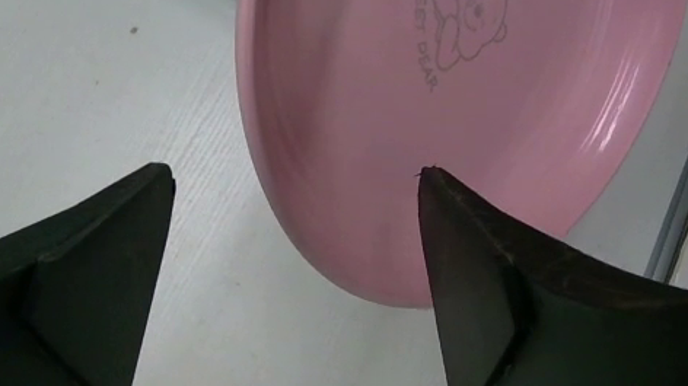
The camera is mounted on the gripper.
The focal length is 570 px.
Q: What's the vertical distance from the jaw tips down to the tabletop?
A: 32.7 centimetres
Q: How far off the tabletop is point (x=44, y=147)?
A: 0.0 centimetres
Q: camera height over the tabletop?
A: 47.7 centimetres
